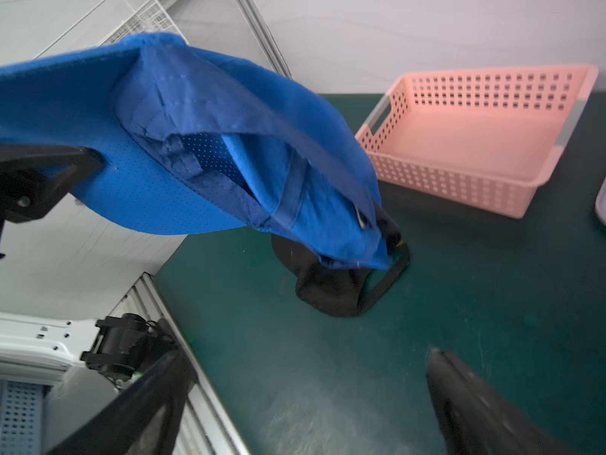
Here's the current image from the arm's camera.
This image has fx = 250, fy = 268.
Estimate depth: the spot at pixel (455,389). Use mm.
79 mm.

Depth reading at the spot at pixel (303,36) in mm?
701 mm.

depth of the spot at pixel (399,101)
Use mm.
517 mm.

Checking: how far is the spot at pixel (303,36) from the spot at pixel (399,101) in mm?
371 mm.

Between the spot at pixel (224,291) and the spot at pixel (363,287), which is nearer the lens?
The spot at pixel (363,287).

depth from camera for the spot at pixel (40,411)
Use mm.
637 mm.

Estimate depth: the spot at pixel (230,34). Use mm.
695 mm.

